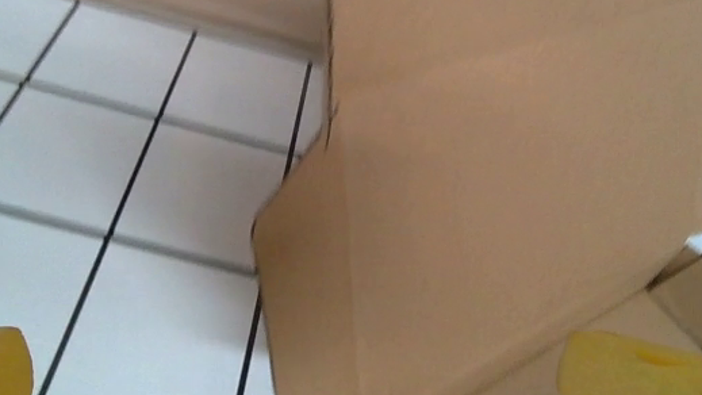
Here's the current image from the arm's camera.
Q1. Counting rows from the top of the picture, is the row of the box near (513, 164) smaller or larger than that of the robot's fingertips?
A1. Smaller

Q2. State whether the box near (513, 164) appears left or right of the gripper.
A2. right

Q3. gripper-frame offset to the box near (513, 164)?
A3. 101 millimeters to the right, 37 millimeters down, 149 millimeters forward

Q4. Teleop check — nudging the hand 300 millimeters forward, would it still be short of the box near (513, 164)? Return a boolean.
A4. False

